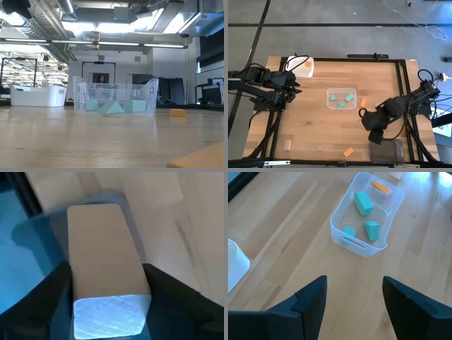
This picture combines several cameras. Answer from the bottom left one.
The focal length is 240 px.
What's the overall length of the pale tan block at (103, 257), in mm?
66 mm end to end.
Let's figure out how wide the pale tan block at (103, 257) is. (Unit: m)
Around 0.028 m across.
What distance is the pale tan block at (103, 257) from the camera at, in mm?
I'd say 99 mm.
